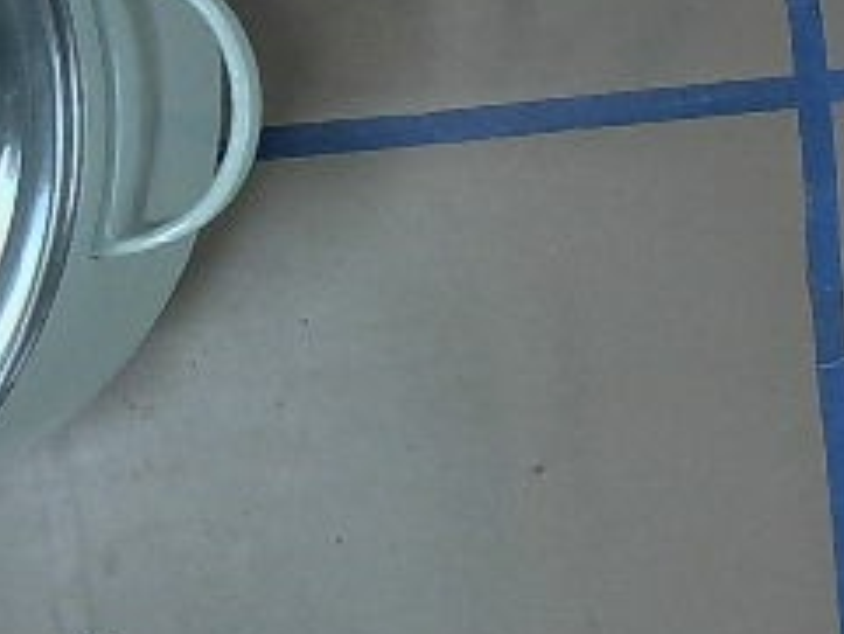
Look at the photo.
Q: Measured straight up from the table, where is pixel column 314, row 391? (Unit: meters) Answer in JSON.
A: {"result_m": 0.000}
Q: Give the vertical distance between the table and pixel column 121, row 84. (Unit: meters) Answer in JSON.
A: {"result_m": 0.116}
